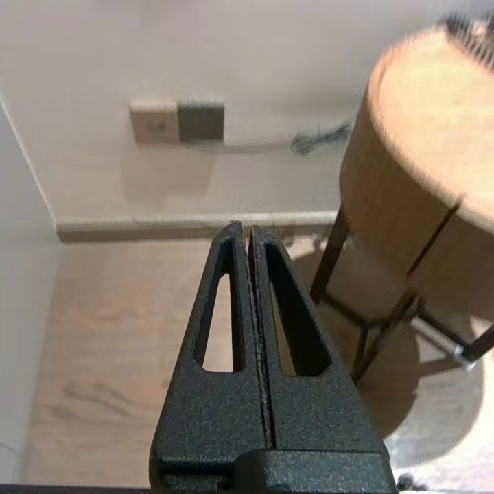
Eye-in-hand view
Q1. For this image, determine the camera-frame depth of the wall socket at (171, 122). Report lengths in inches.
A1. 32.8 inches.

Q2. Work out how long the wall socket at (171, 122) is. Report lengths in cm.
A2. 17.2 centimetres.

